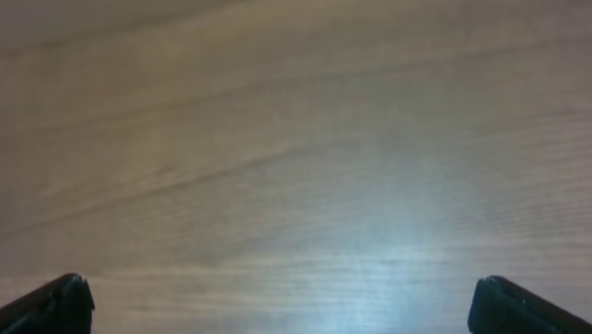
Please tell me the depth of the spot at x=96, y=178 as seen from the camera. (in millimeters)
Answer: Roughly 508 mm.
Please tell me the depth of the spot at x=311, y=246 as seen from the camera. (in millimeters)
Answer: Roughly 412 mm.
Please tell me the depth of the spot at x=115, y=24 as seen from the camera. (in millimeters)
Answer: Roughly 607 mm.
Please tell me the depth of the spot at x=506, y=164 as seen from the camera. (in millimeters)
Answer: Roughly 401 mm.
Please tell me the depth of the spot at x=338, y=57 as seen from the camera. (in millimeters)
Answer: Roughly 498 mm.
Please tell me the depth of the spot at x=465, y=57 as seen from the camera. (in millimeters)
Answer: Roughly 458 mm.
